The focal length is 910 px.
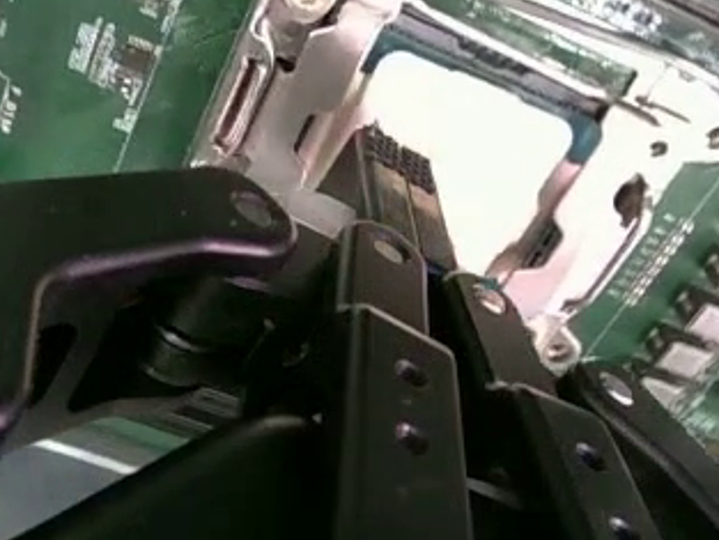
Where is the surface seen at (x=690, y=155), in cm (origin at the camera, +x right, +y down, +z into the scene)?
(6.1, -2.1, 17.2)

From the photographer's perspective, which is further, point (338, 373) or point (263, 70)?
point (263, 70)

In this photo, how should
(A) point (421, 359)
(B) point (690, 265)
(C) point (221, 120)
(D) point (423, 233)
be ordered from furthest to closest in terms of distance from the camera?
(B) point (690, 265)
(C) point (221, 120)
(D) point (423, 233)
(A) point (421, 359)

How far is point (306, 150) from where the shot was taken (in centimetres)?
16.3

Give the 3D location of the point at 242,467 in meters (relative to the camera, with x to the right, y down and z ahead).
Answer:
(-0.011, 0.018, 0.081)

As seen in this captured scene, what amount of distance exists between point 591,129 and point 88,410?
0.10 metres

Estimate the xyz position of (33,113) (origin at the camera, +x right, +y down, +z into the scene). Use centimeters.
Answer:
(-6.0, -2.9, 16.4)

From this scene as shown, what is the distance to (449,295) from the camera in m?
0.13

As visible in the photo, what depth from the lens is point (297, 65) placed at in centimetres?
15.4

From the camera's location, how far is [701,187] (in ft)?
0.59

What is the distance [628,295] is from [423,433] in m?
0.12

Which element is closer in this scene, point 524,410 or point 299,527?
point 299,527

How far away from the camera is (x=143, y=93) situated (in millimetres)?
163

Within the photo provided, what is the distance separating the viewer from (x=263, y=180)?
0.545ft

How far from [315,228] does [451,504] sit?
60 mm

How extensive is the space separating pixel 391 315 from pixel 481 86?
0.06 m

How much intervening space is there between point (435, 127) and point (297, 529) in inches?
3.83

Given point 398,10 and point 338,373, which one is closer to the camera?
point 338,373

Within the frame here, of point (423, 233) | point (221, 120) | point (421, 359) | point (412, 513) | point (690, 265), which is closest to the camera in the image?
point (412, 513)

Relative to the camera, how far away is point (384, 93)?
157 millimetres

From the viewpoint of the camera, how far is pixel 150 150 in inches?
6.65

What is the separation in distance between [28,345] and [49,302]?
0.034 ft

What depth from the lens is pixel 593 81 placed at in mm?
162
